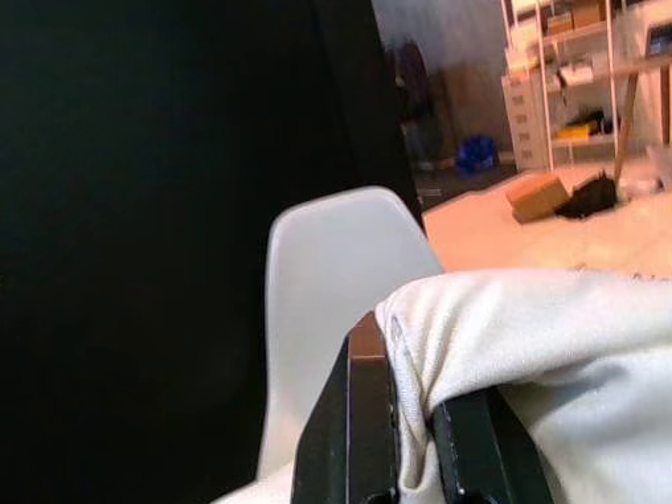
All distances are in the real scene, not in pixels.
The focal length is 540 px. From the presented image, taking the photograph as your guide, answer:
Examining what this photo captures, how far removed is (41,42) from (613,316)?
3.245 feet

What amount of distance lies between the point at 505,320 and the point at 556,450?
0.021 meters

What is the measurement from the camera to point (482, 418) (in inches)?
3.01

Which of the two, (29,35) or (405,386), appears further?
(29,35)

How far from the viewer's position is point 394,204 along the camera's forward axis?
39.70 inches

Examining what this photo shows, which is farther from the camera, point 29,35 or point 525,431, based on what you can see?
point 29,35

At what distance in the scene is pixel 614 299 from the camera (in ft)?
0.279

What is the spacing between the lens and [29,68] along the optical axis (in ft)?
2.806

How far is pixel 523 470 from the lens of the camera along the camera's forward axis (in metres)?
0.071

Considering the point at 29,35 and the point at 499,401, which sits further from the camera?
the point at 29,35

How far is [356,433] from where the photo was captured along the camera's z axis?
0.073m

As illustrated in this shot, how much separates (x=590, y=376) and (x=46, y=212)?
3.098 feet

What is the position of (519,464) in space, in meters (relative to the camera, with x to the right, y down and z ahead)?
(0.025, 0.029, 0.071)

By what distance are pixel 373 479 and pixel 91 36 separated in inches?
38.87

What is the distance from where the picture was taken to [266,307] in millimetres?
1016

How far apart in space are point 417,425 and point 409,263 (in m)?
0.914

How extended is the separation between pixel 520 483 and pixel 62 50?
990 millimetres

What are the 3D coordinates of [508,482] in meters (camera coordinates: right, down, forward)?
(0.022, 0.030, 0.068)

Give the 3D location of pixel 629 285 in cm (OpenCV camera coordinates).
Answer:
(5.0, 0.6, 8.9)

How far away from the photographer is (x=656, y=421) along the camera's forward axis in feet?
0.245

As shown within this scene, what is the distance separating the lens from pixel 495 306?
86mm
